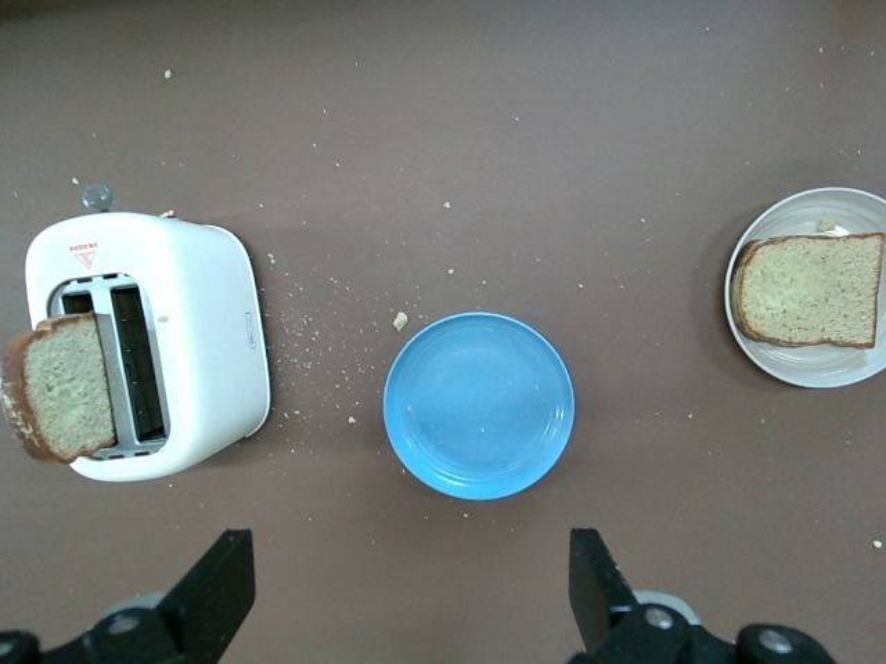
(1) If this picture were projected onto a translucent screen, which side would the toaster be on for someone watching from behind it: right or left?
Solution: Right.
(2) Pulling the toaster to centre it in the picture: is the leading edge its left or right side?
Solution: Right.
